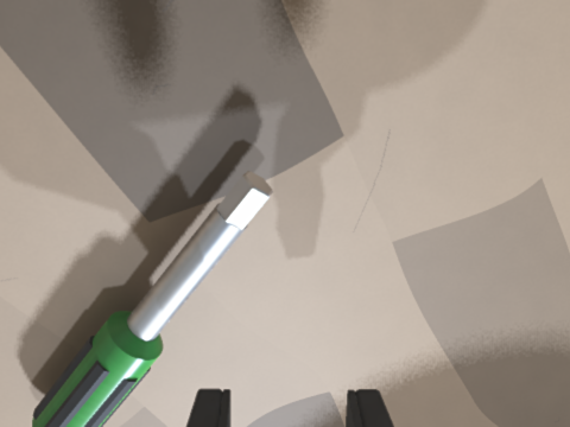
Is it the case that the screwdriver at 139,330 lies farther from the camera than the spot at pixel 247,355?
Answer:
No
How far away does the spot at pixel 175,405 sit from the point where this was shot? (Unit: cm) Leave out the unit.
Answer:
19.0
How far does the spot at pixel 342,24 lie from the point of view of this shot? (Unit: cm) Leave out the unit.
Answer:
13.4
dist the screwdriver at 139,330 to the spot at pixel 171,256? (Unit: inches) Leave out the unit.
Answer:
0.7
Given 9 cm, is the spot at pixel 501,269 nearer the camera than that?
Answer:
No
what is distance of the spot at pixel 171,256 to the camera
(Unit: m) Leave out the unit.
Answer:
0.160
